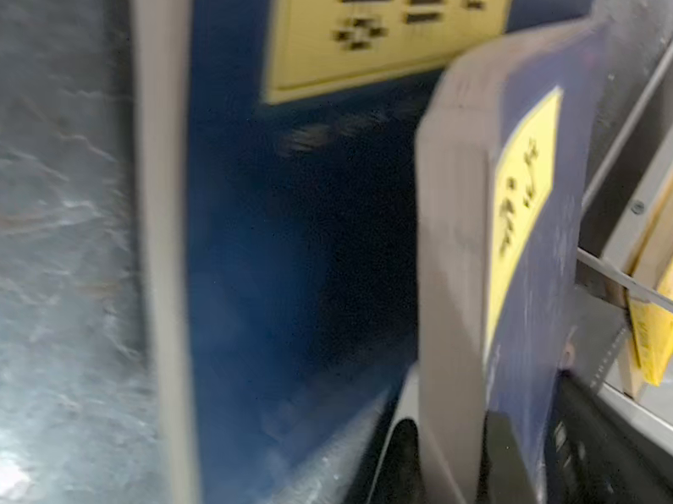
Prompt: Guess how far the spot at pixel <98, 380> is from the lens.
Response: About 14.0 cm.

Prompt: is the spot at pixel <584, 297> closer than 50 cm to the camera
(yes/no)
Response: yes

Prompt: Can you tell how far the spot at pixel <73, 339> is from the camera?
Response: It's roughly 13.0 cm from the lens.

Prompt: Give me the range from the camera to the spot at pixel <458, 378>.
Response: Around 8.5 cm.

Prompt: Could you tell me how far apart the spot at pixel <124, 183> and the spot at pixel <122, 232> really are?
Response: roughly 1.0 cm

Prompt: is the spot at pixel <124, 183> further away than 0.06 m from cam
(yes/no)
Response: yes

